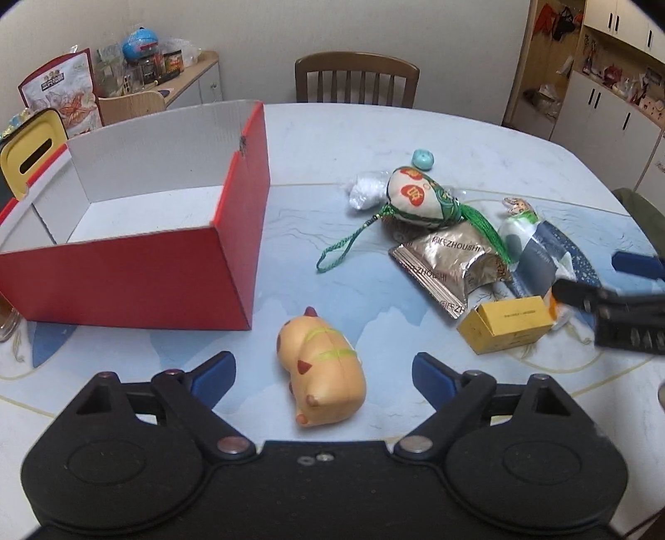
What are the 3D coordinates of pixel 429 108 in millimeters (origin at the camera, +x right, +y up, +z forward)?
(445, 759, 1136)

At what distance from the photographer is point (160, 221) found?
0.32m

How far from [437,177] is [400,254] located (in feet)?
0.60

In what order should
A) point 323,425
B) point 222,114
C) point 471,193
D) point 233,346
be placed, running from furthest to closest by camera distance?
point 471,193, point 222,114, point 233,346, point 323,425

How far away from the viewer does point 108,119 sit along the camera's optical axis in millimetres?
506

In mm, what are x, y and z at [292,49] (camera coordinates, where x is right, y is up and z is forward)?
(-127, 880, 915)

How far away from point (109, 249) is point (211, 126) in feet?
0.68

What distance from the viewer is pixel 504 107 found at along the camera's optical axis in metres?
1.10

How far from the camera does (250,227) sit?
0.24m

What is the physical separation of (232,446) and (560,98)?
3.07 m

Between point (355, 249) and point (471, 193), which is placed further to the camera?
point (471, 193)

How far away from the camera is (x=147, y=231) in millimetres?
305

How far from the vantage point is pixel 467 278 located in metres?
0.24

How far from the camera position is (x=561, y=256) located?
22.6 centimetres

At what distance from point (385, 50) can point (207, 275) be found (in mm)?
1212

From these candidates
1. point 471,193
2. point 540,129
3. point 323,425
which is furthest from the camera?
point 540,129

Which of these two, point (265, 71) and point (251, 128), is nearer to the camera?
point (251, 128)

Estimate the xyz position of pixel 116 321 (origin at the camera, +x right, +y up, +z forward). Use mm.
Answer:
(-178, -33, 220)

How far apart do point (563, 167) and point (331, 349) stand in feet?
2.13

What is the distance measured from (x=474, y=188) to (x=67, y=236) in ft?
1.80

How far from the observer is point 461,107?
1.13m

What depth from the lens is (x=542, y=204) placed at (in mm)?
374

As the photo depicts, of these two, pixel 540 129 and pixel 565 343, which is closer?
pixel 565 343
